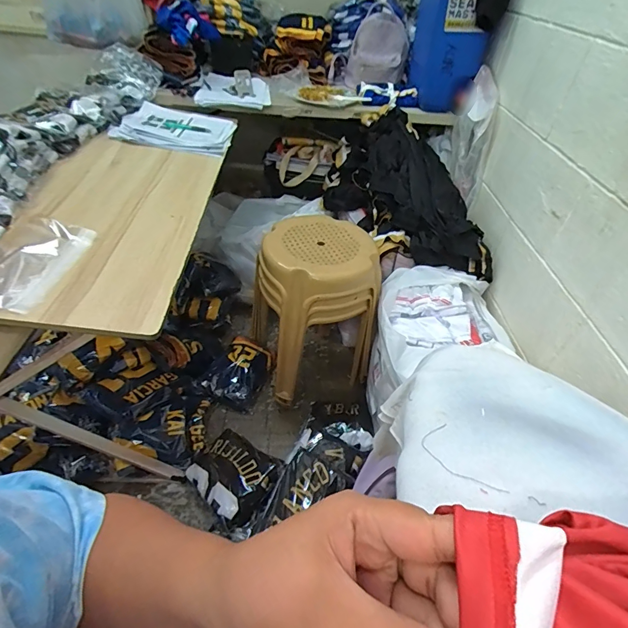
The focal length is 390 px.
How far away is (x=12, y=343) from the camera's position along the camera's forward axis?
918 millimetres

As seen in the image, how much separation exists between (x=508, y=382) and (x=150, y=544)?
0.445m

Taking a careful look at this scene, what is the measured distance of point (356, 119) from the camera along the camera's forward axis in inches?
52.57

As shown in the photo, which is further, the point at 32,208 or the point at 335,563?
the point at 32,208

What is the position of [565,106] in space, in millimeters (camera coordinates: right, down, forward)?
(567, -468, 886)

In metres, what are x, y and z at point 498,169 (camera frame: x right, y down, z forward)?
(0.544, -0.426, 1.161)

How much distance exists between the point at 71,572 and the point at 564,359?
915 mm

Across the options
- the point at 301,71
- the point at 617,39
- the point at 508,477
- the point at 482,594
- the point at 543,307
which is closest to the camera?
the point at 482,594

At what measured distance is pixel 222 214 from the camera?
5.238 feet

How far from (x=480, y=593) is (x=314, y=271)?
859 mm

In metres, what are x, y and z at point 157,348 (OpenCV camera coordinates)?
(-0.490, 0.107, 1.226)

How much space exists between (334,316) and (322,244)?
0.200 m

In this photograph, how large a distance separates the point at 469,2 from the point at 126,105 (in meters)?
1.003

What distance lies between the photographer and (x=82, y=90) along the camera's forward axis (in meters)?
1.009

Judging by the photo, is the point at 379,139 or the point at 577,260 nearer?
the point at 577,260

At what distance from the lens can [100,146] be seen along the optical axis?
99.6 centimetres

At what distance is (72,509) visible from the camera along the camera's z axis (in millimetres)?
280

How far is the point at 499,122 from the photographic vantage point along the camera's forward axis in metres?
1.146

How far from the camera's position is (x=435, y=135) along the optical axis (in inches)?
57.20

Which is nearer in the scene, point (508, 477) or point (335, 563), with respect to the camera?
point (335, 563)

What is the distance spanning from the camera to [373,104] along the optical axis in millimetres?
1341

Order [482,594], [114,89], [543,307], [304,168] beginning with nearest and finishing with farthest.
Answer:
1. [482,594]
2. [543,307]
3. [114,89]
4. [304,168]

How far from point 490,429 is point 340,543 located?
30.2cm
